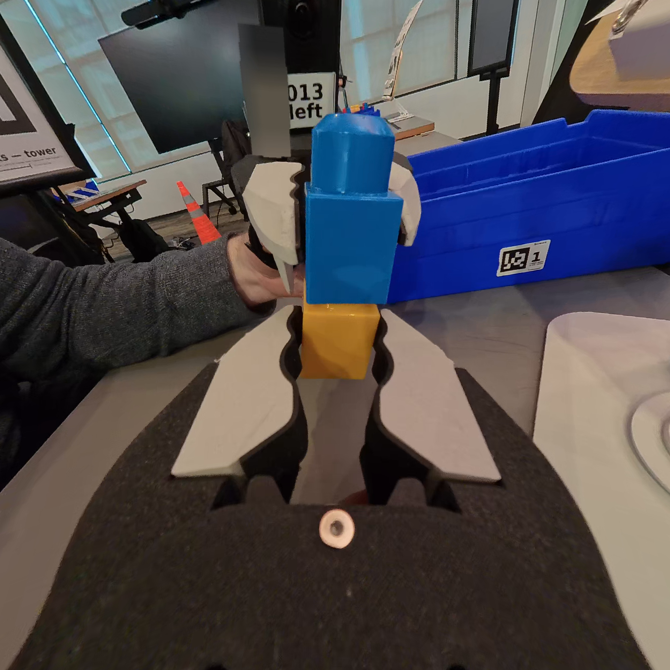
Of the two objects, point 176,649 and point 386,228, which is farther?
point 386,228

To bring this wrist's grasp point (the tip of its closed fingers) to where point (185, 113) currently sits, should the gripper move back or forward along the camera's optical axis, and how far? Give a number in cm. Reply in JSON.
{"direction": "forward", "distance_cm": 290.7}

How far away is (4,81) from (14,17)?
225.80 inches

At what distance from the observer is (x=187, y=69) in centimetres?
282.9

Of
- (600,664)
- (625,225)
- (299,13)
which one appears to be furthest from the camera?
(625,225)

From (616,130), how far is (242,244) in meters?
0.424

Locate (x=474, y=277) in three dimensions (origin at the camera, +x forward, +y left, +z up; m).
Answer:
(0.279, -0.138, 0.057)

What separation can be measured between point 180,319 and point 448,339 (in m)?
0.274

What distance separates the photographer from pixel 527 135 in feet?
1.169

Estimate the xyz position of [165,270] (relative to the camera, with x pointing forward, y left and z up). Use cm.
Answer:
(29.5, 17.8, 6.8)

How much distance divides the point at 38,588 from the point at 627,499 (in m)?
0.326

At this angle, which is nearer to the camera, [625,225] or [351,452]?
[351,452]

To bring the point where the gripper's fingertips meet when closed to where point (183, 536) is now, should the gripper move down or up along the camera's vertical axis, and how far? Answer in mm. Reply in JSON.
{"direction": "down", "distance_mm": 45}

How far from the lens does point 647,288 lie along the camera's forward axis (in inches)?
9.47

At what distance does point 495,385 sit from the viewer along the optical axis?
20.2cm

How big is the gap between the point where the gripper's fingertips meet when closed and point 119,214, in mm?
3602

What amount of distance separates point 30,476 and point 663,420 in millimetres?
447

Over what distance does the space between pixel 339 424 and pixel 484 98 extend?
5430 mm

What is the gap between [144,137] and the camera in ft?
14.076

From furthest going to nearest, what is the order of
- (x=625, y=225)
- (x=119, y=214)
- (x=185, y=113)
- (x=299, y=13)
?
1. (x=185, y=113)
2. (x=119, y=214)
3. (x=625, y=225)
4. (x=299, y=13)

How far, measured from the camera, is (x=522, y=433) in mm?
71

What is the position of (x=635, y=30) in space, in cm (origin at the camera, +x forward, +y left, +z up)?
(10.2, -10.9, 11.0)

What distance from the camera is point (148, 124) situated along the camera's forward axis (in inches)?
123.32

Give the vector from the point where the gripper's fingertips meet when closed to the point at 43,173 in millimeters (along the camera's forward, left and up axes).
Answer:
(393, 556, 296)

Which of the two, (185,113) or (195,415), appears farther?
(185,113)

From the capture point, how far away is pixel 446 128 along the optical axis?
416.7 cm

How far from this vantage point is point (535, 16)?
342.7 cm
